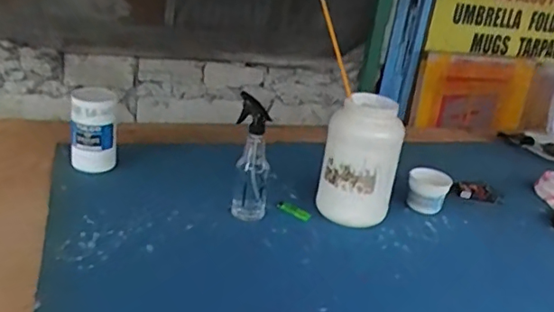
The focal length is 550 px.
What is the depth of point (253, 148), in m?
1.065
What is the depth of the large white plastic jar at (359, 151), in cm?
114.7
